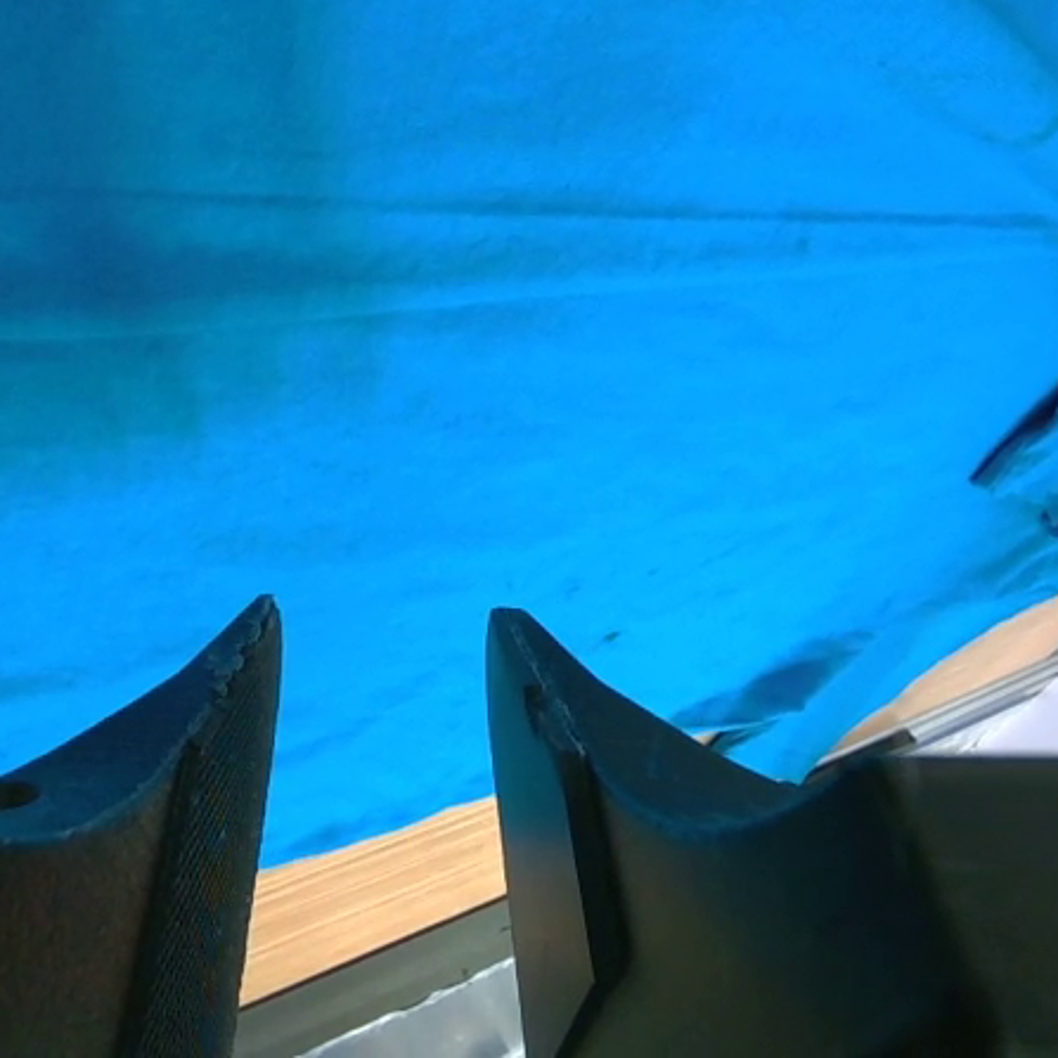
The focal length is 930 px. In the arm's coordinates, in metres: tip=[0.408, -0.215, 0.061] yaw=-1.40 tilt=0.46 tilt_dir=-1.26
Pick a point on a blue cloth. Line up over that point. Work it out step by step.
Blue cloth: pixel (673, 289)
Where the gripper would land: (283, 433)
Error right in the picture ≈ 0.088 m
Error up in the picture ≈ 0.008 m
Picture right, in the arm's axes = (cos(yaw), sin(yaw)) = (cos(-1.40), sin(-1.40)) = (0.170, -0.985)
Picture up, in the arm's axes = (-sin(yaw), cos(yaw)) = (0.985, 0.170)
Move = error right · picture right + error up · picture up = 0.088 · (0.170, -0.985) + 0.008 · (0.985, 0.170) = (0.023, -0.085) m
Goal = tip + move = (0.408, -0.215) + (0.023, -0.085) = (0.431, -0.300) m
Length of the move = √(0.023² + (-0.085)²) = 0.088 m
Lined up before moving (within 0.02 m)? 0.088 ≥ 0.02, so no
